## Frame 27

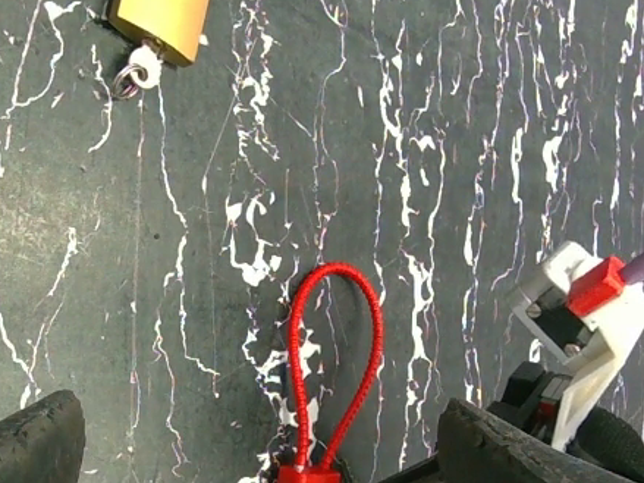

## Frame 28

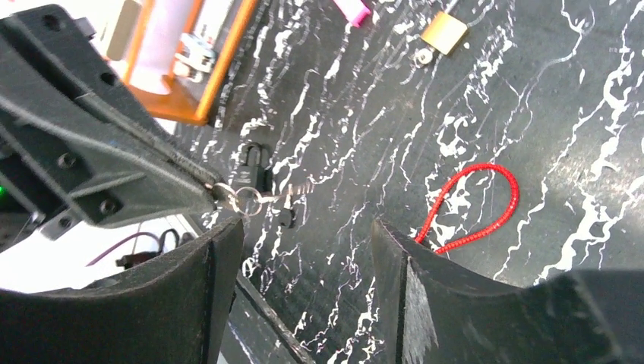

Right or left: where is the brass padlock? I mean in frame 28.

Right.

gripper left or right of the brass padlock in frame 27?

Right.

